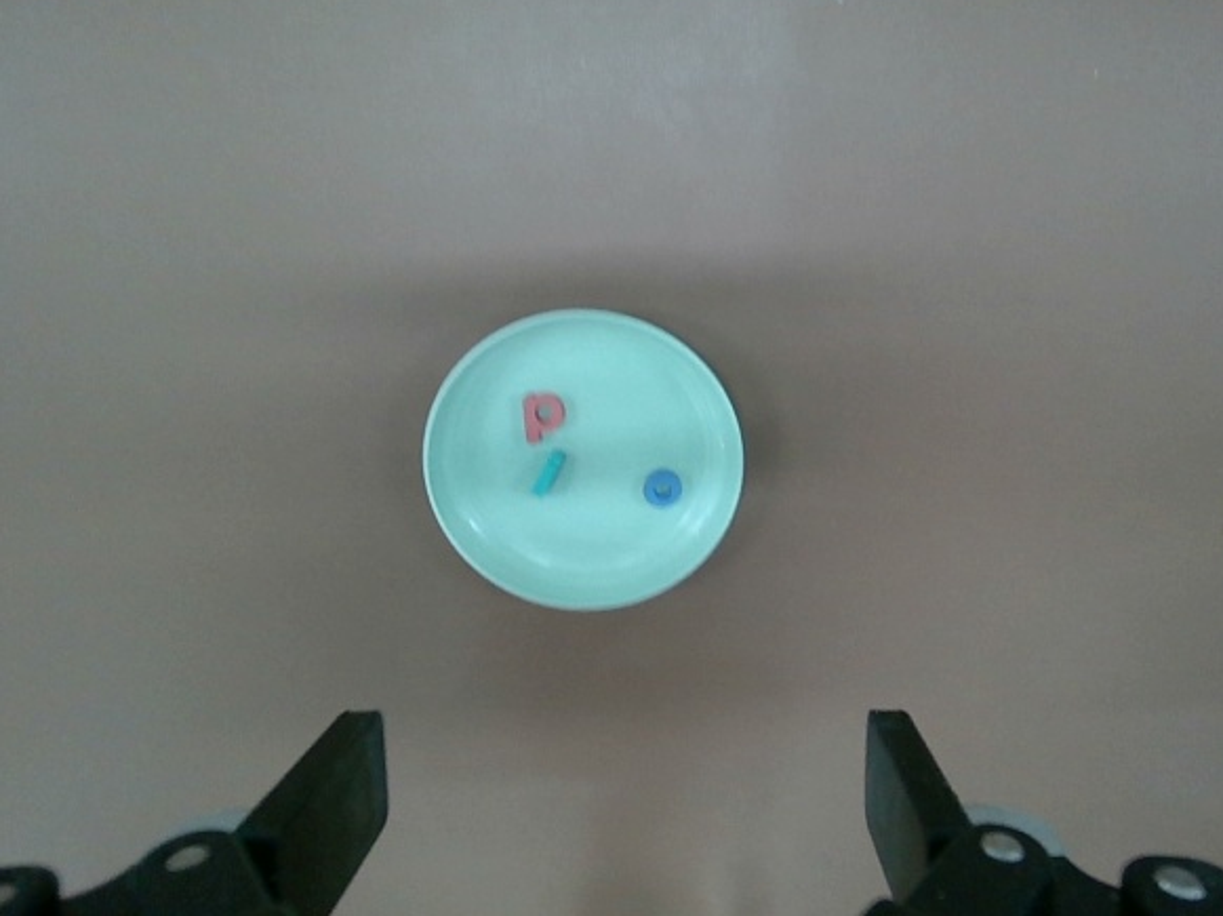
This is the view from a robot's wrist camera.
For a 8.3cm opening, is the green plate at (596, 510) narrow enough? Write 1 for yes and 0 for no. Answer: 0
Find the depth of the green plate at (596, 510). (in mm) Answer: Roughly 540mm from the viewpoint.
